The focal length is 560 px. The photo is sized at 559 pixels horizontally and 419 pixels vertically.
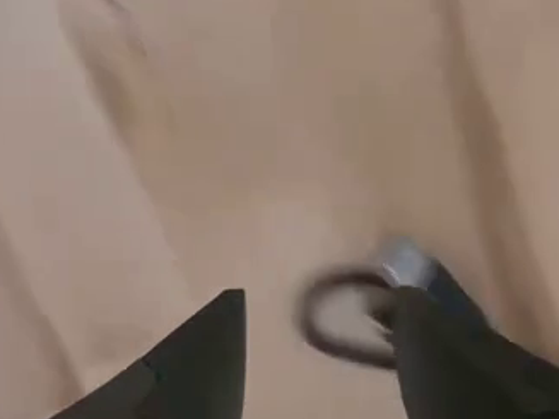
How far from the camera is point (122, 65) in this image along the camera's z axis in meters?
0.142

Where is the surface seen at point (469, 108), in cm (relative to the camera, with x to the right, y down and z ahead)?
(4.9, -2.6, 14.3)

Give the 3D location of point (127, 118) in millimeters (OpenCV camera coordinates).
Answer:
(-40, -24, 146)

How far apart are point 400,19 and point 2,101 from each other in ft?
0.344

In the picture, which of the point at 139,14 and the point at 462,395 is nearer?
the point at 462,395

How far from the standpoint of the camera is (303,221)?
0.504 feet

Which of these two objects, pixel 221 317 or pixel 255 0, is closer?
pixel 221 317

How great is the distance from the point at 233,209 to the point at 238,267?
0.017 m

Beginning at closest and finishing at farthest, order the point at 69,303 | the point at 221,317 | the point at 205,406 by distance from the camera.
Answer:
1. the point at 205,406
2. the point at 221,317
3. the point at 69,303

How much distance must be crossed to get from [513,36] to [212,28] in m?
0.074

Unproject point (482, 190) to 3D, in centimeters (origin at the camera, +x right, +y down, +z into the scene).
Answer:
(5.5, -0.5, 14.9)

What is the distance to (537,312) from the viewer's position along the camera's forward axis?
160 mm

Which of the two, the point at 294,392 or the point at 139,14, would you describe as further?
the point at 294,392

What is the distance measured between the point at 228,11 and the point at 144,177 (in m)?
0.049

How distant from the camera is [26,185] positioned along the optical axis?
0.501ft

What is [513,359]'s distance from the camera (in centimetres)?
7.4

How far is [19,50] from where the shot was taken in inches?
5.56

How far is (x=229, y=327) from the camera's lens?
84 millimetres

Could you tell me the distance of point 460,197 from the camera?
15.0 cm

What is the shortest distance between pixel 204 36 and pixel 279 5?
0.79 inches

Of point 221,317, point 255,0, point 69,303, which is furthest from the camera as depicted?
point 69,303

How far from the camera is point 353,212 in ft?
0.500

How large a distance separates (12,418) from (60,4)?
130 mm
